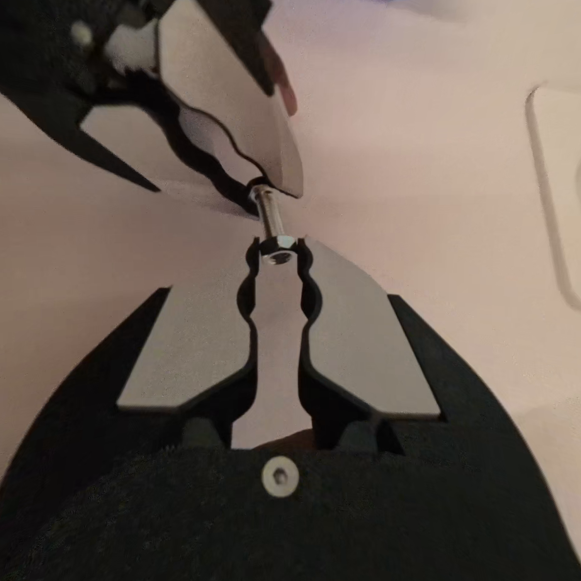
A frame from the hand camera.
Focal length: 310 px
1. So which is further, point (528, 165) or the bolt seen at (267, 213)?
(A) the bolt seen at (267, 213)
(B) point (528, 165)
(B) point (528, 165)
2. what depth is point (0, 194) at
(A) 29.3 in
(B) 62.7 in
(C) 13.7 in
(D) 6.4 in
(D) 6.4 in
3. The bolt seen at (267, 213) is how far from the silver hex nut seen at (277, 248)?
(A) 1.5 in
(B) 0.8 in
(B) 0.8 in
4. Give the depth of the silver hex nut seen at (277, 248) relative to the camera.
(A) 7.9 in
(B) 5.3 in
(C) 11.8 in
(B) 5.3 in
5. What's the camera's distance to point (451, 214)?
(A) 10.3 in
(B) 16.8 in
(A) 10.3 in
